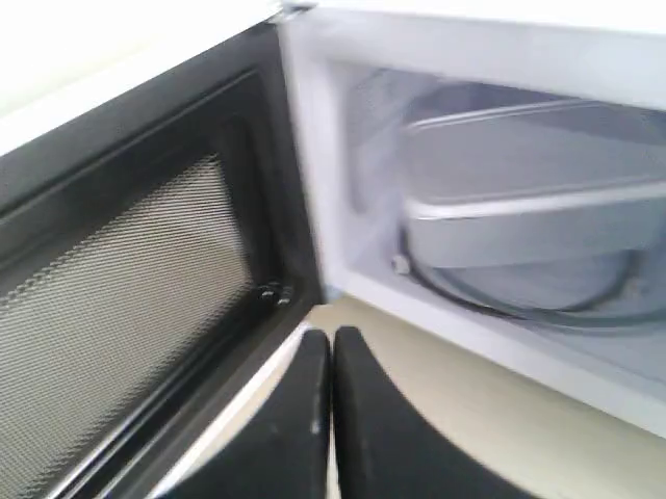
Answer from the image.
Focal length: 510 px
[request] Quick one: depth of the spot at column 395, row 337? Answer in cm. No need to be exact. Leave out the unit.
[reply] 43
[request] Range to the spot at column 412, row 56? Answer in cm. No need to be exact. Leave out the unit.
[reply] 27
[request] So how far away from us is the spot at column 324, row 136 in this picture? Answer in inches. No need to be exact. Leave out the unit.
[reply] 14
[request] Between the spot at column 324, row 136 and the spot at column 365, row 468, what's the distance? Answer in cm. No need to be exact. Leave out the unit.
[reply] 31
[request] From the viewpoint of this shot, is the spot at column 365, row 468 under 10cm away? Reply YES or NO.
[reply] YES
